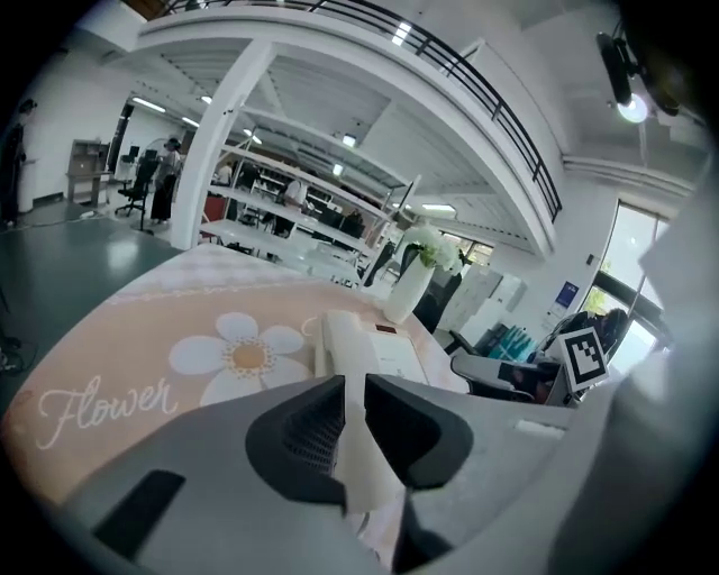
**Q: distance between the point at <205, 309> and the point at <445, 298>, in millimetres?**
My estimate is 1275 millimetres.

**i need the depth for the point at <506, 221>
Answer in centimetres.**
Depth: 260.5 centimetres.

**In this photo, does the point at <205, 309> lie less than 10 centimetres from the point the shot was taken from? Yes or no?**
no

